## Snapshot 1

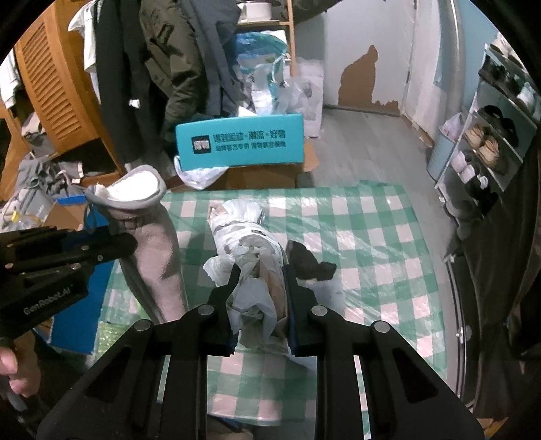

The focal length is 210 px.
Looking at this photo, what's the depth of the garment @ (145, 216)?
The garment @ (145, 216) sits about 14.6 centimetres away.
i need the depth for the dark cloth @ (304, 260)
About 30.5 centimetres.
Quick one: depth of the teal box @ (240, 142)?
Depth: 52.2 centimetres.
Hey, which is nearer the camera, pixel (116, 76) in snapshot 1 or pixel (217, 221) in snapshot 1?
Pixel (217, 221) in snapshot 1, I think.
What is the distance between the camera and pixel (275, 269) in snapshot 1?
About 11.7 centimetres from the camera.
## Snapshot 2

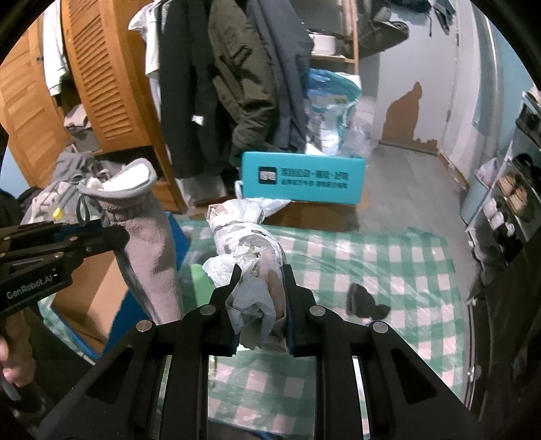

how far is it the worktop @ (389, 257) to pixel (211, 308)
It comes to 41.7 centimetres.
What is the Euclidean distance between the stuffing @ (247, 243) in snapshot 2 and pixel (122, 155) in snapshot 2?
Somewhere around 125.1 centimetres.
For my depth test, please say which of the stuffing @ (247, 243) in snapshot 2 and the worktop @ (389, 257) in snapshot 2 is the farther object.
The worktop.
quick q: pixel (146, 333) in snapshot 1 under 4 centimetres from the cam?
no
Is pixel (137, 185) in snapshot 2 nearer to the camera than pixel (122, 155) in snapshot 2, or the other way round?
Pixel (137, 185) in snapshot 2 is closest.
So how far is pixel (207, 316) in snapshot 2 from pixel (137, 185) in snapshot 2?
Best guess: 10.8 centimetres.
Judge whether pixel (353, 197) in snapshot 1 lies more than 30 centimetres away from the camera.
yes
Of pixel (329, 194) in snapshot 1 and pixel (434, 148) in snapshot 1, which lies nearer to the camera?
pixel (329, 194) in snapshot 1
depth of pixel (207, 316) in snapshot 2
Approximately 7.2 centimetres.
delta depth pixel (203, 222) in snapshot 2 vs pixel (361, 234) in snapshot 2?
The gap is 7.6 centimetres.
